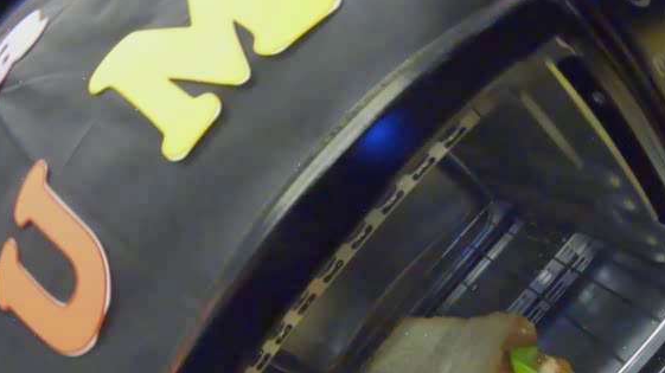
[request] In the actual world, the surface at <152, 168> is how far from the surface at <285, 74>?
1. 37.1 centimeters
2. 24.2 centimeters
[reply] 2
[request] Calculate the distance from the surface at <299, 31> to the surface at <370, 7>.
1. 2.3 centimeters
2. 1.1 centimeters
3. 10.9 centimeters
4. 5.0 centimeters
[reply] 3
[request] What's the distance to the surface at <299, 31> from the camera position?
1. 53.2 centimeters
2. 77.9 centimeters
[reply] 1
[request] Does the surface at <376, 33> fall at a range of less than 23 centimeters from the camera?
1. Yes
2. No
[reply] 2
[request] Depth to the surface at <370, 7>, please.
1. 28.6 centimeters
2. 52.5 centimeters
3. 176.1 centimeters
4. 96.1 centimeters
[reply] 2
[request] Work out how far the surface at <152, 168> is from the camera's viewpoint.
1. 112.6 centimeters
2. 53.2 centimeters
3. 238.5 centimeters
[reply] 2
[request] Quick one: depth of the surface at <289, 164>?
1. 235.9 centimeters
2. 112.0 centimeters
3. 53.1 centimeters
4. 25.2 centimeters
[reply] 3
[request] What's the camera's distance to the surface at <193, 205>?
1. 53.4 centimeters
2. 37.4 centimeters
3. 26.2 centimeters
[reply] 1
